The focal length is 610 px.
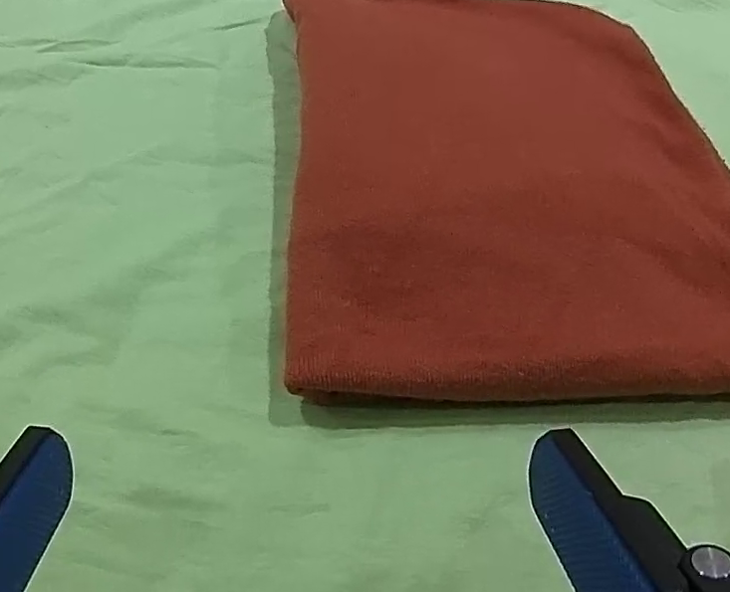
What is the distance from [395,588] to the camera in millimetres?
173

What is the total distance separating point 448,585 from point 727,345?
14.2 cm

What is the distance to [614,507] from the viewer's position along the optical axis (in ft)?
0.295

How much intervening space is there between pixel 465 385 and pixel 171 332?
0.369 feet

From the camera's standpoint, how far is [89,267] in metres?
0.250

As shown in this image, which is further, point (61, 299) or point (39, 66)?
point (39, 66)

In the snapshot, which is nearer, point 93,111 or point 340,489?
point 340,489

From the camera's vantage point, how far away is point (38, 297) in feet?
0.783

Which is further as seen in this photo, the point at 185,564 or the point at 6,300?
the point at 6,300

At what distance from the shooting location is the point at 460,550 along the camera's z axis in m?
0.182

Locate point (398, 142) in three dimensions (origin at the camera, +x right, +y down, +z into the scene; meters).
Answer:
(0.015, -0.067, 0.262)

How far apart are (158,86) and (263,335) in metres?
0.196

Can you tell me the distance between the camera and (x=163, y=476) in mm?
191

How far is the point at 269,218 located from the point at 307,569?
15.6cm

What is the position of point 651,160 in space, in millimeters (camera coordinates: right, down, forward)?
(135, -60, 260)

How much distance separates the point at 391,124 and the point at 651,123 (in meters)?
0.139

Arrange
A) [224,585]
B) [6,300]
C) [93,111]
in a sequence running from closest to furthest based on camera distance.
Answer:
[224,585] < [6,300] < [93,111]

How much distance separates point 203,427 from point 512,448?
0.107 m

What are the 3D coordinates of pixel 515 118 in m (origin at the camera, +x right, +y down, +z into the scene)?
(0.074, -0.084, 0.283)

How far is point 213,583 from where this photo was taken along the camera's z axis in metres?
0.169

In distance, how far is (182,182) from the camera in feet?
0.936

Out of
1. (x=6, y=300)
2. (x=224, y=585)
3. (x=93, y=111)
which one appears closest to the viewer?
(x=224, y=585)

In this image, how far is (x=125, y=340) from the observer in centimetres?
22.6
